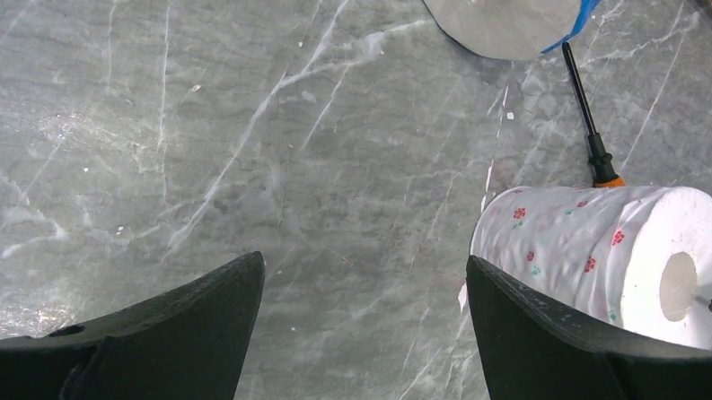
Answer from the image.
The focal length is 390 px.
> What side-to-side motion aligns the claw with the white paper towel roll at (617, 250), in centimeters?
right: 12.5 cm
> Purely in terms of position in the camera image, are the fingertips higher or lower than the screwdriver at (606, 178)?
lower
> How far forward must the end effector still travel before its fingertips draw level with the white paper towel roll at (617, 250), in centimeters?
about 2.9 cm
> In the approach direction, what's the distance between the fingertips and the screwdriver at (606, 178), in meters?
about 0.157 m
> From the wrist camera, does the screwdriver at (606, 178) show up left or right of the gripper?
right
